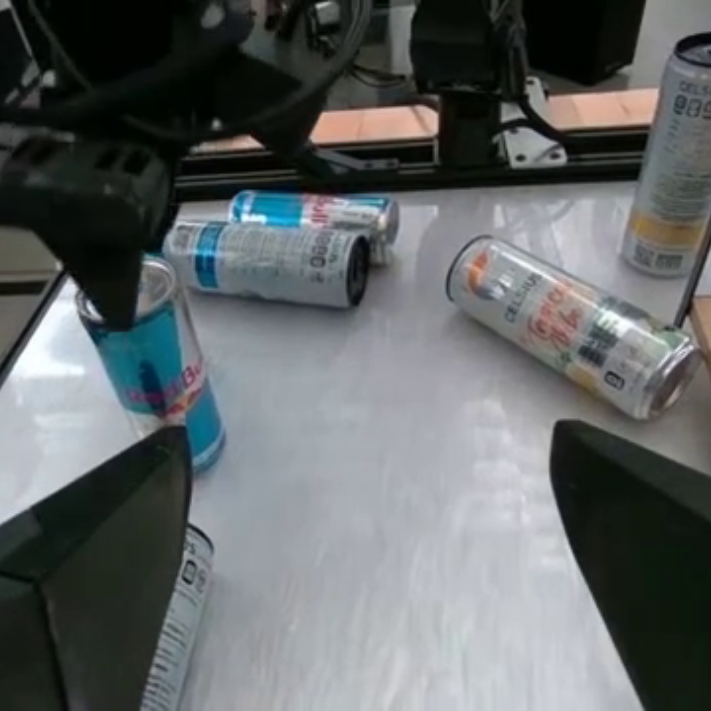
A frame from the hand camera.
**Tell me the along-axis distance from the gripper's tips to the can @ [631, 358]. (Unit: metres) Round it.**
0.24 meters

**Tell me if the tool tip is pointed at the blue-and-silver canned beverage @ [151, 354] with no more than 0.046 meters of miss. Yes or no?**
no

**How big is the sideways gap from the hand to the can @ [631, 358], and which way in metres? Round it.**
0.17 meters to the right

**Would the hand remain short of the blue-and-silver canned beverage @ [151, 354] following a 0.1 meters forward move along its axis? Yes or no?**
yes

